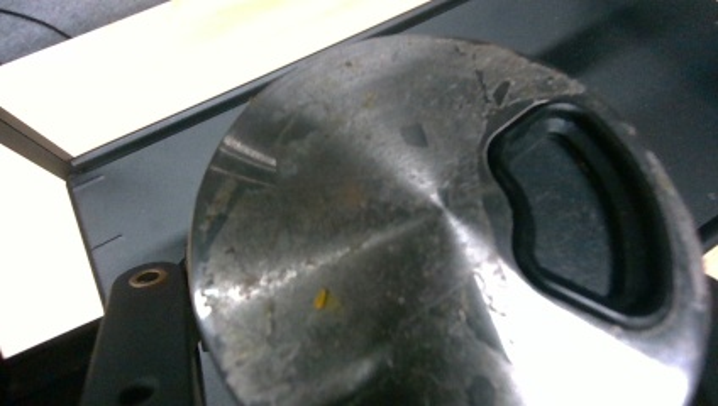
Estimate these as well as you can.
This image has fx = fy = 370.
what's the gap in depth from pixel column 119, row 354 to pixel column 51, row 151 17.2cm.
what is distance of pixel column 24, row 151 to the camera 21.7cm.
